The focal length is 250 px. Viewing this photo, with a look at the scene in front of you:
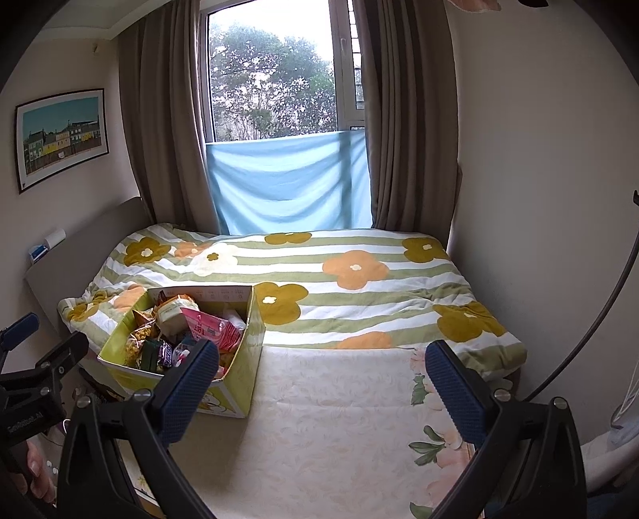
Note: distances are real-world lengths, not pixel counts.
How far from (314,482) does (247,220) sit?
159.3 cm

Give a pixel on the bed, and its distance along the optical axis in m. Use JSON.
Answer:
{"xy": [359, 275], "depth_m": 1.031}

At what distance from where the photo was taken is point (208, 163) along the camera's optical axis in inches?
54.83

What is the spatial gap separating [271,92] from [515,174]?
1391mm

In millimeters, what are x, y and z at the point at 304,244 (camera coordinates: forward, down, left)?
(1264, -147, 81)

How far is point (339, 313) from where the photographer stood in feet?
2.815

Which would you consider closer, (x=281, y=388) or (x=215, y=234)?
(x=281, y=388)

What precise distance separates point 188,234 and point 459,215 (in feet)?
5.556

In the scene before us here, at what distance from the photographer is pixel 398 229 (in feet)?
4.755

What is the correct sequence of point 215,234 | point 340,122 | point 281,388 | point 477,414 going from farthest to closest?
point 215,234 → point 340,122 → point 281,388 → point 477,414

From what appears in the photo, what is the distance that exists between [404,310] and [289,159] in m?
1.145

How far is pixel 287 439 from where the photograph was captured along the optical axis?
334 mm

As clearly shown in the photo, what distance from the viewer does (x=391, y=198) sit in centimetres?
133.8

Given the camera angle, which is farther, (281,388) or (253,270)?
(253,270)

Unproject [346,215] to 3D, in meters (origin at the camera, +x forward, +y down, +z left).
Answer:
(1.604, -0.382, -0.181)

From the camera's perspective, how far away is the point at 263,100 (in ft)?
3.994

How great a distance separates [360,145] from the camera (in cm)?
134.8

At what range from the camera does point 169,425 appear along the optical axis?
6.3 centimetres
